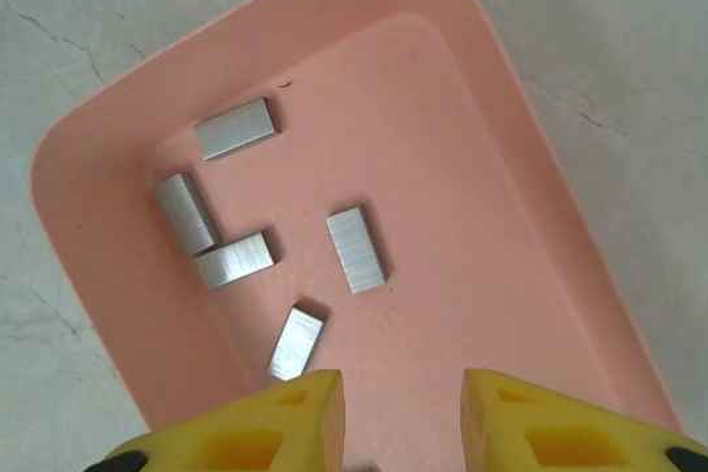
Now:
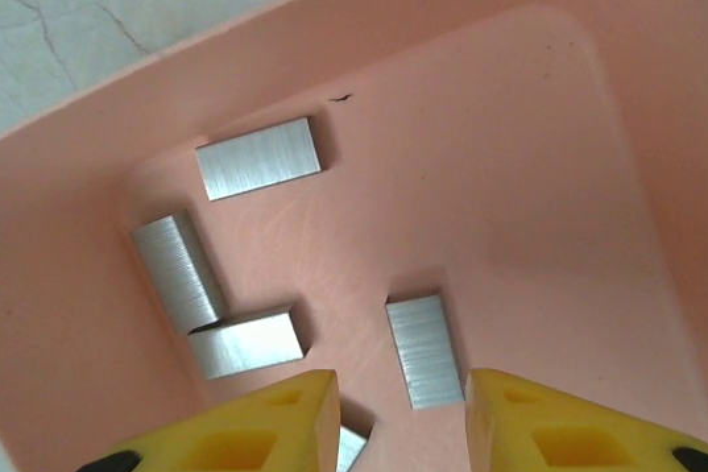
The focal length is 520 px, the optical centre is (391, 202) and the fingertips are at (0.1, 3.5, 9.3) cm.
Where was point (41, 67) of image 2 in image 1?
[91, 88]
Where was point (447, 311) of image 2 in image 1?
[368, 219]
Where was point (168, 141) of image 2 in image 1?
[173, 124]
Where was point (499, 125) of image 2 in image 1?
[389, 91]
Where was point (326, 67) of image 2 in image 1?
[270, 62]
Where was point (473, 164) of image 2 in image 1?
[375, 119]
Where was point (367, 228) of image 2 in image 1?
[310, 170]
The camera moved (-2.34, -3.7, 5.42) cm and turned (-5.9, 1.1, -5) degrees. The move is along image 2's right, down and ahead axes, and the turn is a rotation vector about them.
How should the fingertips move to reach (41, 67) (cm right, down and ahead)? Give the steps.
Match in image 1: (91, 88)
Lens distortion: small
Without the rotation = (91, 88) rotated by (5.9, -1.1, 5) degrees = (82, 1)
Parallax in y = 1 - 67 = -66 px
Pixels from centre = 1 - 202 = -201 px
Depth = (focal length * move down - pixels from centre * move ahead) / parallax = (520 * (-3.7) - (-201) * 5.42) / (-66) = (-1924 - (-1089.42)) / (-66) = -834.58 / (-66) = 12.6 cm
Right of the camera = (x - centre x) * depth / focal length = (41 - 391) * 12.6 / 520 = -8.5 cm
Down from the camera = (y - centre y) * depth / focal length = (67 - 202) * 12.6 / 520 = -3.3 cm
From the fingertips = (right, down, depth) - fingertips = (-8.5, -3.3, 12.6) - (0.1, 3.5, 9.3) = (-8.6, -6.8, 3.3) cm
Between the fingers? no
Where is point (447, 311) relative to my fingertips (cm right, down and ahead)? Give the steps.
Match in image 1: (368, 219)
Lens distortion: small
Without the rotation = (368, 219) rotated by (5.9, -1.1, 5) degrees = (359, 163)
Parallax in y = 163 - 311 = -148 px
Pixels from centre = 163 - 202 = -39 px
Depth = (focal length * move down - pixels from centre * move ahead) / parallax = (520 * (-3.7) - (-39) * 5.42) / (-148) = (-1924 - (-211.38)) / (-148) = -1712.62 / (-148) = 11.6 cm
Right of the camera = (x - centre x) * depth / focal length = (447 - 391) * 11.6 / 520 = 1.2 cm
Down from the camera = (y - centre y) * depth / focal length = (311 - 202) * 11.6 / 520 = 2.4 cm
From the fingertips = (right, down, depth) - fingertips = (1.2, 2.4, 11.6) - (0.1, 3.5, 9.3) = (1.1, -1.1, 2.3) cm
Between the fingers? no
